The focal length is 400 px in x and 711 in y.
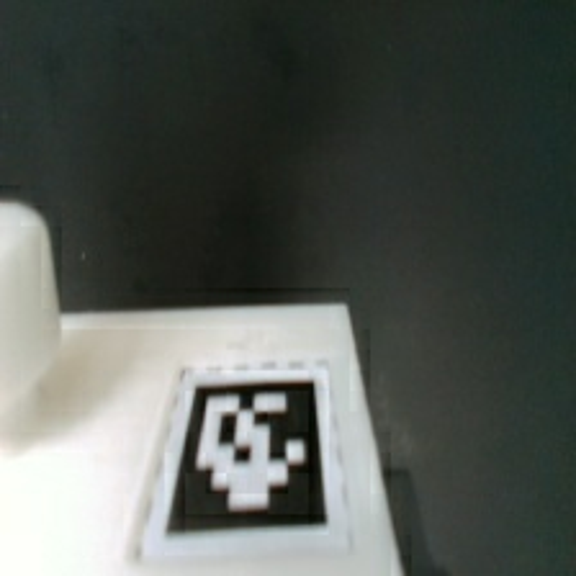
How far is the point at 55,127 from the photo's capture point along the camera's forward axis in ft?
0.394

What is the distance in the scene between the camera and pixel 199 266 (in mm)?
130

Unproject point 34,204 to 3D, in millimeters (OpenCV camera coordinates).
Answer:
(-79, -14, 125)

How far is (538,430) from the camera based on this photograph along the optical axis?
0.143 m

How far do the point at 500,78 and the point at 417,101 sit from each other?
0.93 inches

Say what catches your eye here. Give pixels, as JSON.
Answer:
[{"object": "tray", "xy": [245, 443]}]

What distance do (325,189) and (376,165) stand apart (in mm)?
16

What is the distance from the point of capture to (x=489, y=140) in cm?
12.2

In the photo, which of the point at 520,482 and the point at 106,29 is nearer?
the point at 106,29

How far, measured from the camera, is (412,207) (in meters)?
0.126

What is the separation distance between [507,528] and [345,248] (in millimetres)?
89

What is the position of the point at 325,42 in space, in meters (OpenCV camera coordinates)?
(0.009, -0.039, 0.116)

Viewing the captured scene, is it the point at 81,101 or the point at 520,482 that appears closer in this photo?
the point at 81,101

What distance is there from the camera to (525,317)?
13.4 centimetres

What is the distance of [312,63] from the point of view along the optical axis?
117mm

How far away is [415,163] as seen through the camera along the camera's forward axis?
0.404 feet

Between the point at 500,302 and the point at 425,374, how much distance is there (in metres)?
0.027
